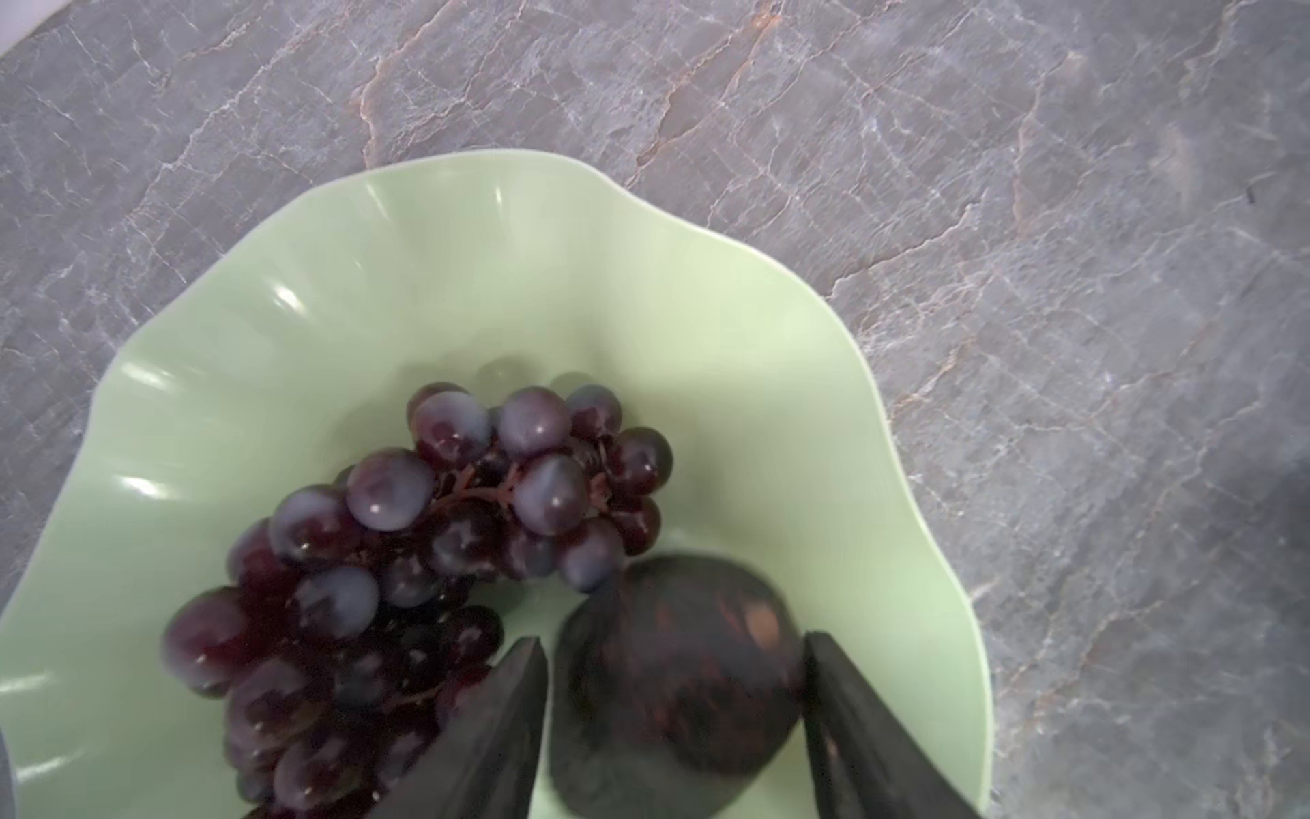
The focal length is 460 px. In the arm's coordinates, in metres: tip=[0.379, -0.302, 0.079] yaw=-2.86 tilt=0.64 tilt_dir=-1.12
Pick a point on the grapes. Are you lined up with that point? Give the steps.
Grapes: at (454, 510)
Spot straight below the gripper: (655, 669)
Offset right in the picture ≈ -0.054 m
Offset up in the picture ≈ 0.029 m
Picture right, in the arm's axes = (cos(yaw), sin(yaw)) = (cos(-2.86), sin(-2.86)) = (-0.961, -0.278)
Picture up, in the arm's axes = (-sin(yaw), cos(yaw)) = (0.278, -0.961)
Move = offset right * picture right + offset up * picture up = -0.054 * (-0.961, -0.278) + 0.029 * (0.278, -0.961) = (0.060, -0.013) m
Target = tip + move = (0.379, -0.302) + (0.060, -0.013) = (0.439, -0.315) m
Distance to move = sqrt(0.060^2 + (-0.013)^2) = 0.061 m
Lined up (within 0.02 m)? 0.061 >= 0.02, so no
